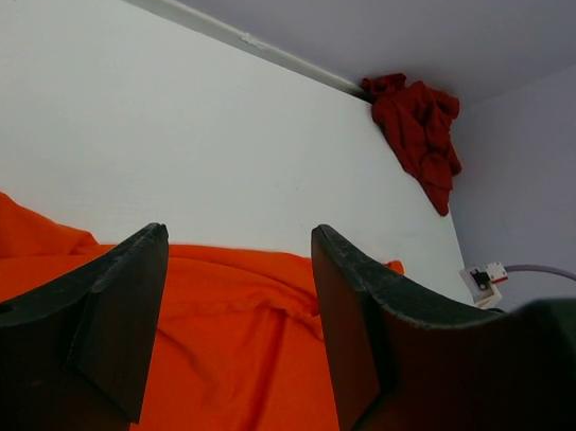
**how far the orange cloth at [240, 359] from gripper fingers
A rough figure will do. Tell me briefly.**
Close to 12 inches.

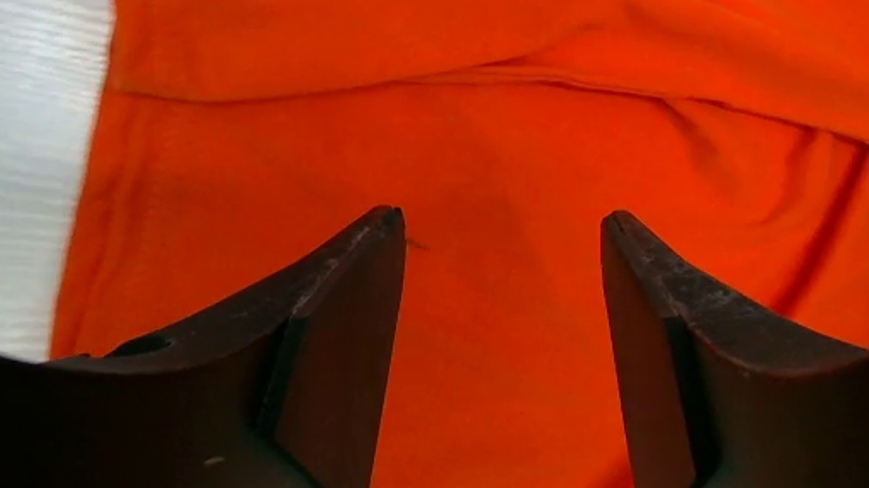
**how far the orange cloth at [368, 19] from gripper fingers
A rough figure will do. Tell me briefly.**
Close to 5 inches.

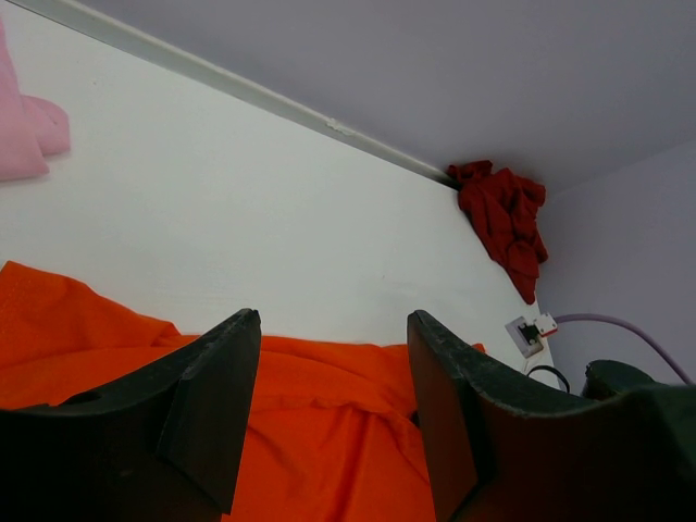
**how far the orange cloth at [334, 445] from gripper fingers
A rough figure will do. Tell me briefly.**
Close to 13 inches.

